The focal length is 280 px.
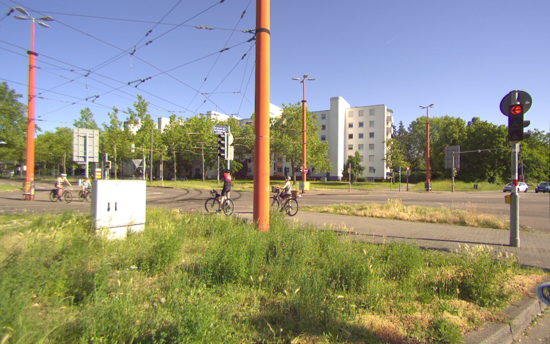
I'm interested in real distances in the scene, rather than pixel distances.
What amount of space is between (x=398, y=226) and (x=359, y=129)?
66750 millimetres

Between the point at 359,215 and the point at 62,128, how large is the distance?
7240 centimetres

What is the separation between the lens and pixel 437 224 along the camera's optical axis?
9.13 metres

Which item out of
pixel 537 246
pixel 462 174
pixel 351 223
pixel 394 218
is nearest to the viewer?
pixel 537 246

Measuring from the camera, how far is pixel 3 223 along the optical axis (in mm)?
8499

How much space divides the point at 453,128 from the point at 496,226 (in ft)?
254

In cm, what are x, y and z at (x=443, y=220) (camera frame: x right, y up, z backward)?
(591, -160, -1001)

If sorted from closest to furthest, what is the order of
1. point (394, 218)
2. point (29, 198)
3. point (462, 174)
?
point (394, 218), point (29, 198), point (462, 174)

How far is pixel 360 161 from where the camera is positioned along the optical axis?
71788mm

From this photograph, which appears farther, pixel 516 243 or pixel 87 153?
pixel 87 153

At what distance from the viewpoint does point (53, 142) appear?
6140 centimetres

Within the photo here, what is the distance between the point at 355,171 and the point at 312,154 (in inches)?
457

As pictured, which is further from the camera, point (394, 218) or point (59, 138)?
point (59, 138)

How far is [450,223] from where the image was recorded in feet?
31.2

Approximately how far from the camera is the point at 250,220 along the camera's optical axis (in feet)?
26.2

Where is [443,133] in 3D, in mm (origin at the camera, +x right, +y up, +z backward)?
(45593, 10585, -77236)

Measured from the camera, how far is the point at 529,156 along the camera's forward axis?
60.4m

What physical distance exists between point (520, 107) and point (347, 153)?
56.5m

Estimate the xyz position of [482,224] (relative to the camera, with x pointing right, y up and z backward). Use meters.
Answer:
(6.75, -1.60, -9.25)

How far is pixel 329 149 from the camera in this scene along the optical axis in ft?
234

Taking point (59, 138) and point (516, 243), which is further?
point (59, 138)

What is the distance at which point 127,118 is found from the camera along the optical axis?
43.5 meters

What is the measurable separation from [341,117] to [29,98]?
63.1m
